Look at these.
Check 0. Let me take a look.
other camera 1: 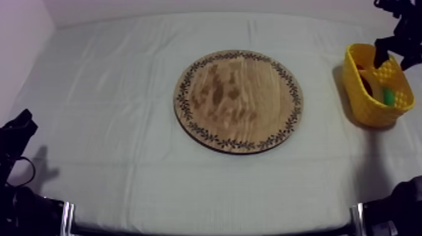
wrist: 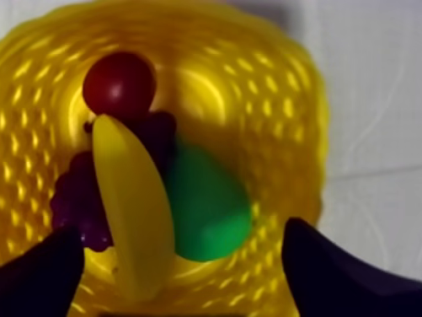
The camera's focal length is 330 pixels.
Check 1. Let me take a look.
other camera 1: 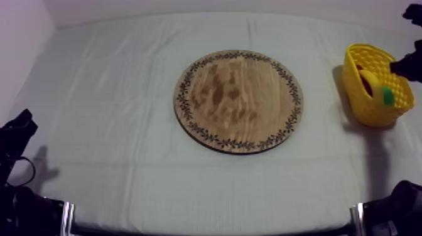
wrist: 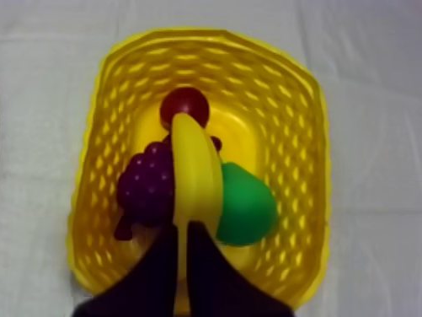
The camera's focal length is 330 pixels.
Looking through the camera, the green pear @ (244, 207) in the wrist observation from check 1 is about 10.5 inches away.
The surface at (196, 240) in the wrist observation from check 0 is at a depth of 8.3 inches.
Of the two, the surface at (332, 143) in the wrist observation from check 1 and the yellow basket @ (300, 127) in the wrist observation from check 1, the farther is the surface at (332, 143) in the wrist observation from check 1.
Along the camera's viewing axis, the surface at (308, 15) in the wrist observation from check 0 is 9.6 inches out.
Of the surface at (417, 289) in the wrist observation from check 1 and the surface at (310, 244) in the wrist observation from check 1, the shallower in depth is the surface at (310, 244) in the wrist observation from check 1.
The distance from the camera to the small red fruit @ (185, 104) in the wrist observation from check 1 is 11.8 inches.
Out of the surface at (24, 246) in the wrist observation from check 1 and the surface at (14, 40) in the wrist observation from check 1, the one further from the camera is the surface at (14, 40) in the wrist observation from check 1.
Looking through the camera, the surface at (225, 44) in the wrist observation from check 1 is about 10.4 inches away.
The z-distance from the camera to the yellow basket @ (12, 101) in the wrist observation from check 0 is 6.3 inches.
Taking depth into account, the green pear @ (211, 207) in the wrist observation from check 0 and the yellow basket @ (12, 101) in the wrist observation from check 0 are 5.4 inches apart.
